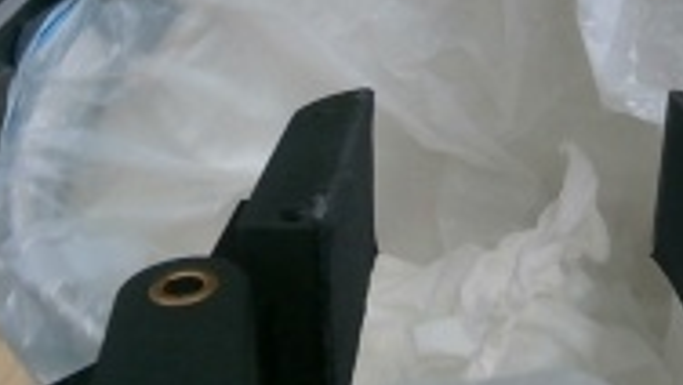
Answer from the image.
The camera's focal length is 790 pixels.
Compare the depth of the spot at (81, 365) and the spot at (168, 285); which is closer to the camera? The spot at (168, 285) is nearer the lens.
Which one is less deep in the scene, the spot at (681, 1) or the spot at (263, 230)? the spot at (263, 230)
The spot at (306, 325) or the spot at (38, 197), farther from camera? The spot at (38, 197), it's more distant.
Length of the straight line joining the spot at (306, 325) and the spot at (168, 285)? It's about 1.4 centimetres.
